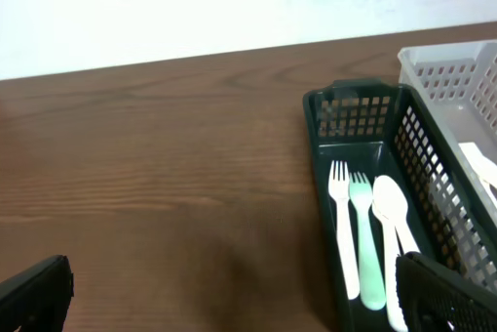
Q: With 47 centimetres more along my pointing direction, would I still be short of the fork seen at (361, 190)?
A: No.
Q: whats the distance gripper tips -> the black basket seen at (373, 130)
Use centimeters. Tell me briefly.
A: Around 35.9 centimetres, I'd say.
Q: Which way is the fork seen at (361, 190) from the gripper, left or right? Tell me briefly.
A: The answer is right.
